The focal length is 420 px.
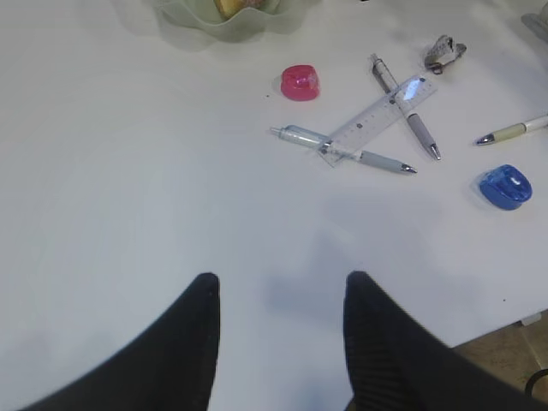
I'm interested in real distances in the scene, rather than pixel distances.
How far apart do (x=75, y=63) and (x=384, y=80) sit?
33.7 centimetres

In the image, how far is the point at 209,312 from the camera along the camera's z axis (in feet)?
0.332

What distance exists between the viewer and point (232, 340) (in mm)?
331

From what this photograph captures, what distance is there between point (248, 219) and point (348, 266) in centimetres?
9.7

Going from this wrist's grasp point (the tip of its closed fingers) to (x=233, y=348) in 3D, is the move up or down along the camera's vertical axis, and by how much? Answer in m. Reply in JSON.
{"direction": "down", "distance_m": 0.090}

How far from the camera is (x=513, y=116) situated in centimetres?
45.8

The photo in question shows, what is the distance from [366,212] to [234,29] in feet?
0.840

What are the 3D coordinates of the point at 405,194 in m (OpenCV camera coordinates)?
(0.125, 0.003, 0.403)

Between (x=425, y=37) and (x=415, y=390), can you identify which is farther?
(x=425, y=37)

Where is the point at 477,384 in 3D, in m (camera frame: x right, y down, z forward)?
(0.032, 0.031, 0.068)

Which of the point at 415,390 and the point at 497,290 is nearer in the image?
the point at 415,390

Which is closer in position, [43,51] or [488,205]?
[488,205]

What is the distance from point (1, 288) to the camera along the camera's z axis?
0.341 meters

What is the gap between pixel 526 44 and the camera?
515 millimetres

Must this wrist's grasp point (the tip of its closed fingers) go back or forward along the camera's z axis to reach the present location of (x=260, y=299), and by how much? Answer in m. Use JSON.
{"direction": "forward", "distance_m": 0.227}

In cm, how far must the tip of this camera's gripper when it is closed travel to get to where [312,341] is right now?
23.2

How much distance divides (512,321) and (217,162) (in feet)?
0.960

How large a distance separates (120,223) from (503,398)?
35.4 cm

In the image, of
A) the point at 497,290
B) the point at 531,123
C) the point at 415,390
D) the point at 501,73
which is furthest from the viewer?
the point at 501,73

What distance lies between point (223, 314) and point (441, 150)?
0.884 ft

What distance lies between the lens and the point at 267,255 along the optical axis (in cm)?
36.6

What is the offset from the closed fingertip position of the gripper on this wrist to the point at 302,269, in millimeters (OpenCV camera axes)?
(22, 35, 241)

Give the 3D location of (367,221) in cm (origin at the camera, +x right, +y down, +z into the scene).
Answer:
(8.6, 2.7, 38.7)

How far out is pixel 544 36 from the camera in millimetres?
525

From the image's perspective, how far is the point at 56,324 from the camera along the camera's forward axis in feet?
1.083

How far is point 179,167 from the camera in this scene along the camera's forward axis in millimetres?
405

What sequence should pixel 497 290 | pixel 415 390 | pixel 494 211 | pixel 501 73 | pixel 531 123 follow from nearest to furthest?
pixel 415 390
pixel 497 290
pixel 494 211
pixel 531 123
pixel 501 73
